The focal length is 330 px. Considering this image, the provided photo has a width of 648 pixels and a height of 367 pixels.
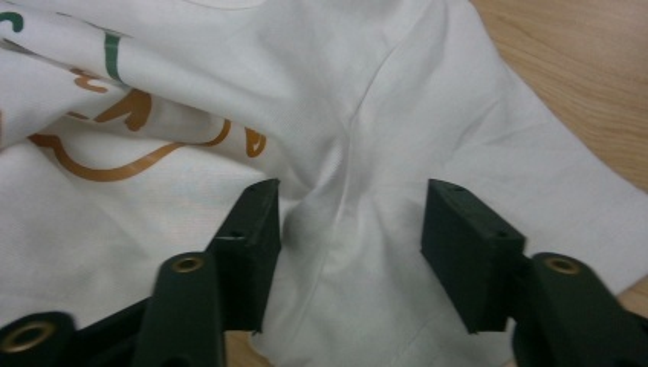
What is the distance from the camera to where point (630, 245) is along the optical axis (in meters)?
0.108

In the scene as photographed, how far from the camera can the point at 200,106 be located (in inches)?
4.40

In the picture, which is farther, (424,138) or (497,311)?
(424,138)

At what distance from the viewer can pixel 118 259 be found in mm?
92

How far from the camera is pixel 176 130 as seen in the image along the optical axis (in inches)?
4.44

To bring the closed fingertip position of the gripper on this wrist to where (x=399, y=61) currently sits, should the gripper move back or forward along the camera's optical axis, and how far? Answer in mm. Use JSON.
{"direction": "forward", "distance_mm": 20}

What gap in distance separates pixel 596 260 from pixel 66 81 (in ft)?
0.623

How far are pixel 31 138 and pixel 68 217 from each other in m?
0.039

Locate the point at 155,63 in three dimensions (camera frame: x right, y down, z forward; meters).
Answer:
(-0.060, -0.042, 0.117)

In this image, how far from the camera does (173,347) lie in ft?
0.158

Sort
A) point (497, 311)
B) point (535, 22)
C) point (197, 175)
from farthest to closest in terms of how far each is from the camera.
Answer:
point (535, 22) → point (197, 175) → point (497, 311)

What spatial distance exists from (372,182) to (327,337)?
47 mm

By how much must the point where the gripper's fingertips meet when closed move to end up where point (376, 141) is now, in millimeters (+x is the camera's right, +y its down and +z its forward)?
(10, -21, 2)

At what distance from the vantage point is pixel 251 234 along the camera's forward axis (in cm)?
7.1

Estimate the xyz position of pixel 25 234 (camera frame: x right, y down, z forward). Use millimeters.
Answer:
(-82, 14, 91)

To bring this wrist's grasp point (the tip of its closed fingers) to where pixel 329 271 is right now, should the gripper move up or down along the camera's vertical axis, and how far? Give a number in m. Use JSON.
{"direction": "down", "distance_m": 0.017}

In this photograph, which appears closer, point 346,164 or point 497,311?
point 497,311

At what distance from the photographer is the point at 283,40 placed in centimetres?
14.1

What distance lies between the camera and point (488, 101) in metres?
0.126

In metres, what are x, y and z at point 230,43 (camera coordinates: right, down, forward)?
(-0.039, -0.058, 0.139)

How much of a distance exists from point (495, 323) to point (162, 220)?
0.089 m

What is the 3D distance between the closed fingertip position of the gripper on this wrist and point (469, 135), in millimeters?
47

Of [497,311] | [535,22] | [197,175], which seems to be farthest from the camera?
[535,22]

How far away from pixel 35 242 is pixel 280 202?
2.65 inches

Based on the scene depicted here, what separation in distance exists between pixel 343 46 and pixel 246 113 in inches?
2.44

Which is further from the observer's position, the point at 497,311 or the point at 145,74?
the point at 145,74

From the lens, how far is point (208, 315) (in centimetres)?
5.3
